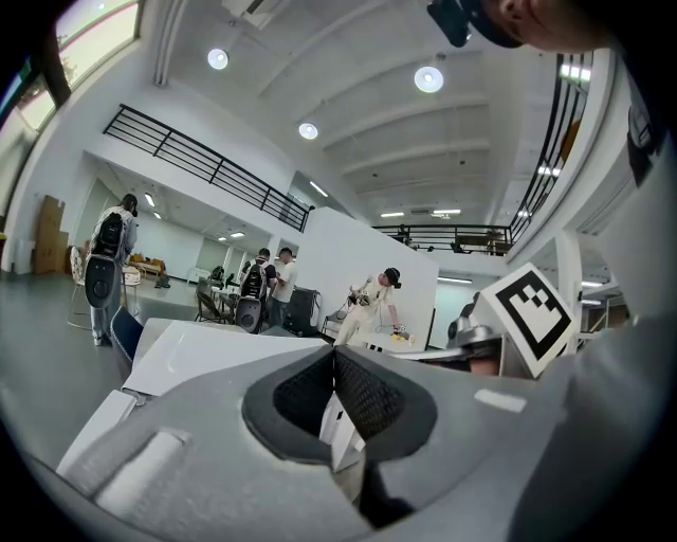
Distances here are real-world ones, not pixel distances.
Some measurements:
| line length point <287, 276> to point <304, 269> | 1.8 m. |
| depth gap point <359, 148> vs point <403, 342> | 2.7 m. |
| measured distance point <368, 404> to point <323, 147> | 6.2 m. |
